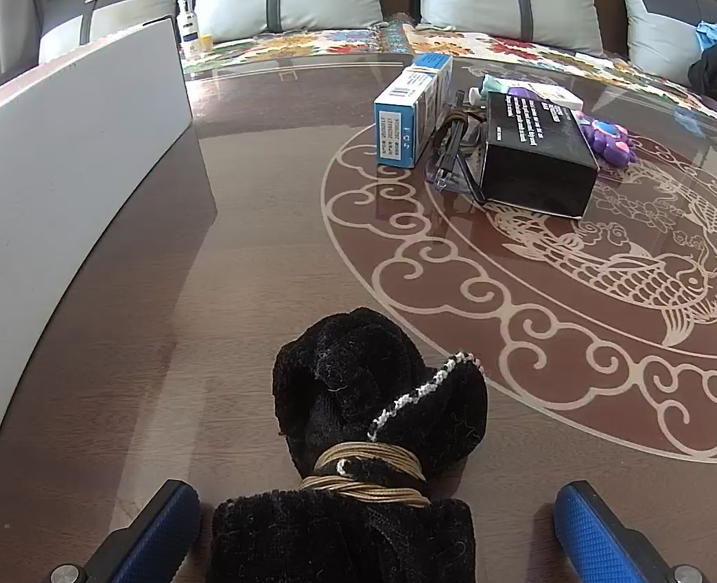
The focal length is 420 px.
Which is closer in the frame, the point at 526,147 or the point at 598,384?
the point at 598,384

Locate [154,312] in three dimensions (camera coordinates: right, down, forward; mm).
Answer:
(-87, 6, 165)

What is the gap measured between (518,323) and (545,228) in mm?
71

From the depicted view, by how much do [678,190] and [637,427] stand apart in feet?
0.758

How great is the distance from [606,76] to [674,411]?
1008 millimetres

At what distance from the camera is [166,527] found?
0.082 meters

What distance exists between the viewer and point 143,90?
0.792 feet

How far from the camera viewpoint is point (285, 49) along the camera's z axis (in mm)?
833

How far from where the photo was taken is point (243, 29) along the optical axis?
99.8cm

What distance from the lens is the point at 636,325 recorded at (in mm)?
151

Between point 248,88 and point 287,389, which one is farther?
point 248,88

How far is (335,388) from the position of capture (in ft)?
0.308

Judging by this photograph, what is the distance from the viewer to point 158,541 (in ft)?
0.252

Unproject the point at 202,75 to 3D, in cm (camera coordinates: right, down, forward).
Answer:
(-19.8, -28.7, 47.1)

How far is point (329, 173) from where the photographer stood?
0.778 feet

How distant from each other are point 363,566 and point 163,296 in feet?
0.476

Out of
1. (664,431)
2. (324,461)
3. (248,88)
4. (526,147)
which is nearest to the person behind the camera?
(324,461)

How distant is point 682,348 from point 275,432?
167 mm

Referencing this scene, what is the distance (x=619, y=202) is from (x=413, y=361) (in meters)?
0.203

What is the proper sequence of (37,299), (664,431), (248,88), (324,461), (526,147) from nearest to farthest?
(324,461)
(664,431)
(37,299)
(526,147)
(248,88)

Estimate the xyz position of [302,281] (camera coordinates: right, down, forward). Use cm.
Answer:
(-2.3, -0.4, 17.2)

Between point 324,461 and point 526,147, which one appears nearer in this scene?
point 324,461

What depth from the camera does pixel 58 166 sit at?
16.7cm
